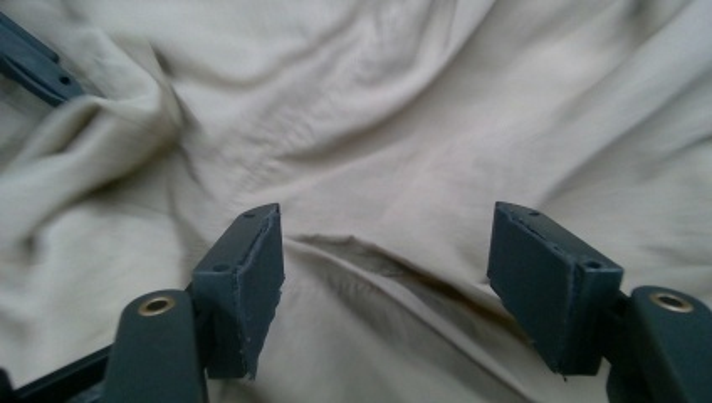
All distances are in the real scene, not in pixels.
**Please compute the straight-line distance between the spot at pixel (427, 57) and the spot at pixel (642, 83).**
12.6cm.

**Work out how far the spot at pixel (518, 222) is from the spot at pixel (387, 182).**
11.7cm.

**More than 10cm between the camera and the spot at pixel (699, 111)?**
Yes.

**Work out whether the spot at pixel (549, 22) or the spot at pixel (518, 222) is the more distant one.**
The spot at pixel (549, 22).

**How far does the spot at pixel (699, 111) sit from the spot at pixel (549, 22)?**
9.9cm.

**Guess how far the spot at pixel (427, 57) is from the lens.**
21.6cm.

